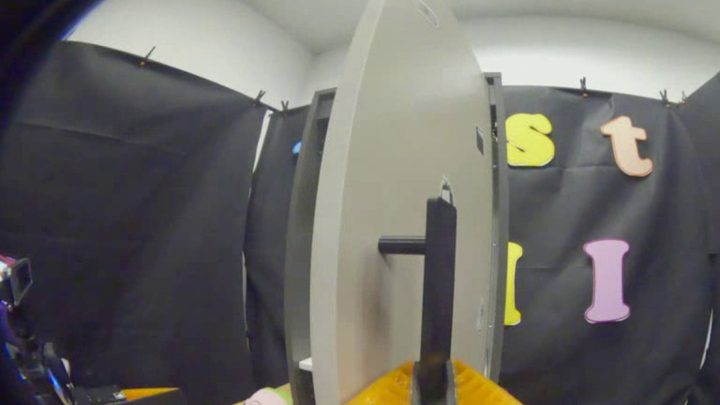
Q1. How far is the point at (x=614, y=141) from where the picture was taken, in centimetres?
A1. Estimated at 77.3 centimetres.

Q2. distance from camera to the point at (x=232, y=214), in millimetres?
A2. The point at (x=232, y=214) sits about 1211 millimetres away.

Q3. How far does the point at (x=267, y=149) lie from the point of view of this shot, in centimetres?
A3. About 138.8 centimetres.

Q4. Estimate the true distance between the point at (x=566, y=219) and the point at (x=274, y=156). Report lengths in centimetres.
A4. Around 123.0 centimetres.

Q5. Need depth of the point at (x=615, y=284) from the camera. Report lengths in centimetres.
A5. Its depth is about 63.4 centimetres.

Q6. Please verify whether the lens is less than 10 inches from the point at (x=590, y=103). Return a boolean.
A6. False

